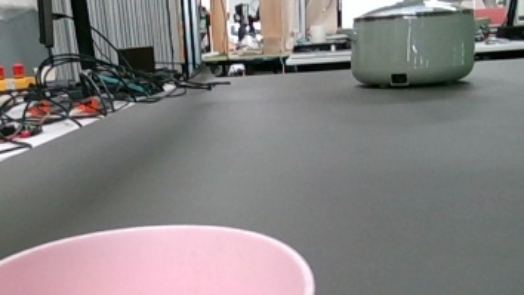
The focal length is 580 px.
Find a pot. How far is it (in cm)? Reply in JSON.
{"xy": [410, 43], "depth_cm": 110.6}
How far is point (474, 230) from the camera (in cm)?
35.5
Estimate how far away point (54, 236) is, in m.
0.408
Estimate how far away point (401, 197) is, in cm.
43.4
